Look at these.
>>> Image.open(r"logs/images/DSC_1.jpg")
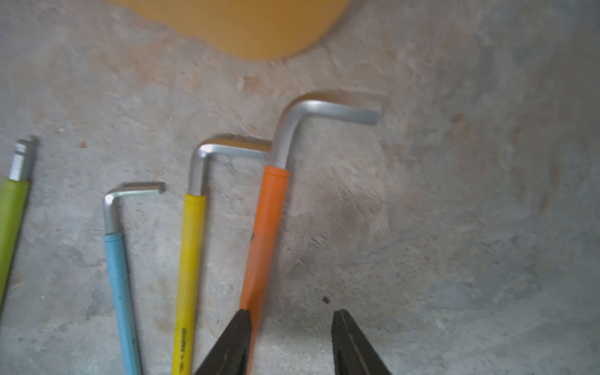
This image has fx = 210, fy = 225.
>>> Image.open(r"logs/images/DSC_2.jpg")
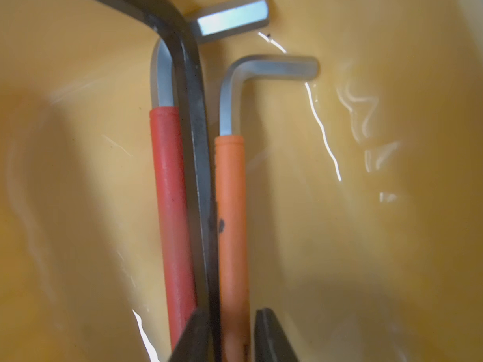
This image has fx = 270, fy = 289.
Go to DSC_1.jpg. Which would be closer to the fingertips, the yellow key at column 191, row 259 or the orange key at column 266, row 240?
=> the orange key
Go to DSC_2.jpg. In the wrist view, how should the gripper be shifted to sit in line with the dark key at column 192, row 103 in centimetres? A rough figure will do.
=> 2 cm left, then 6 cm up
